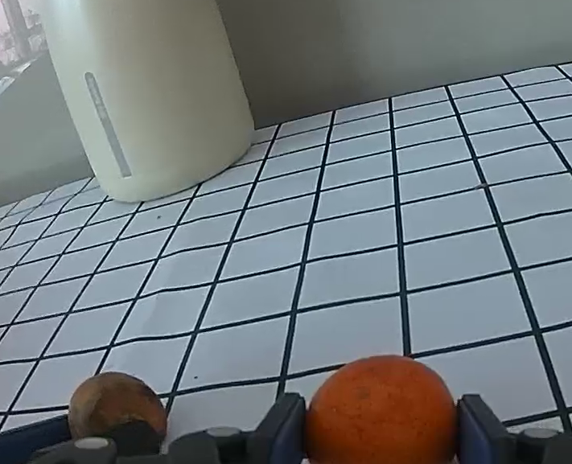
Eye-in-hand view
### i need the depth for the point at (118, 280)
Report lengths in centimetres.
roughly 34 centimetres

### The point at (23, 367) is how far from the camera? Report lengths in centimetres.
roughly 29 centimetres

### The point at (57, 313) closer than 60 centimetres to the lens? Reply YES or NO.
YES

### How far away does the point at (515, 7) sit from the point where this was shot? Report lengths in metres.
roughly 0.45 metres

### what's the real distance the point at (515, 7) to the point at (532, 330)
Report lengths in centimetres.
roughly 36 centimetres

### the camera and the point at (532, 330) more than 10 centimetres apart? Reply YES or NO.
YES

